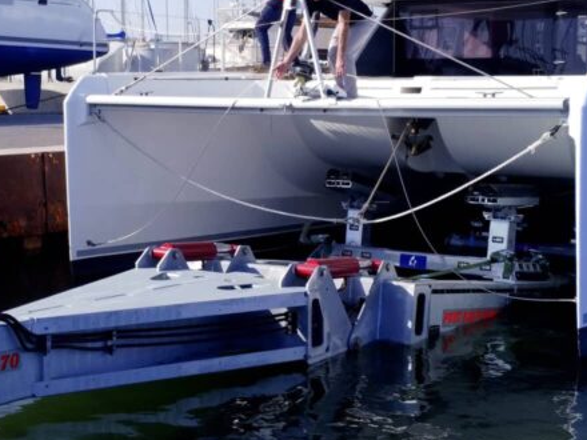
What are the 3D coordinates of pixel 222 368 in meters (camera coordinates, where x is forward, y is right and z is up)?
(5.27, -0.35, -0.73)

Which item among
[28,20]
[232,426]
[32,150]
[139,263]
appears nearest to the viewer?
[232,426]

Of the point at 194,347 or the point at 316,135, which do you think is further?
the point at 316,135

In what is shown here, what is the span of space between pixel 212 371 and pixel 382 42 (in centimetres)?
433

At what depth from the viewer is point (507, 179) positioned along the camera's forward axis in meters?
8.23

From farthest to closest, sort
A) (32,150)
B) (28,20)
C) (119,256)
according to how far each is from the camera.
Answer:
(28,20) > (32,150) > (119,256)

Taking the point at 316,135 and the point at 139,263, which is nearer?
the point at 139,263

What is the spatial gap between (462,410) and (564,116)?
1695 millimetres

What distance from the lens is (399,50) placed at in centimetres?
876

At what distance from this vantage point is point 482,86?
7.25 meters

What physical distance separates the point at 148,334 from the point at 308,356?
1118mm

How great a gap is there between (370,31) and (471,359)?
3081mm

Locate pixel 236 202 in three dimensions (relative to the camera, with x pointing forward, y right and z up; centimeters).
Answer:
(796, -43, 14)

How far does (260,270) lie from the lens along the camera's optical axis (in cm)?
639

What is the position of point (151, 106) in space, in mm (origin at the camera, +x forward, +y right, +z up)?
(7030, -950, 762)

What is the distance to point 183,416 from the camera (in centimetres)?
537

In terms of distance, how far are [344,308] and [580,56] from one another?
299cm

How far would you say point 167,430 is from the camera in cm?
518

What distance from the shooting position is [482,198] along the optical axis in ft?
24.6

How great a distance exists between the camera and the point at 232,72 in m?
8.69

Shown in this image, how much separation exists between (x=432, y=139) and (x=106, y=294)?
11.6 feet

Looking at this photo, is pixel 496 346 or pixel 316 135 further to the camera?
pixel 316 135

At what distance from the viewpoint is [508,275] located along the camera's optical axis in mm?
7271
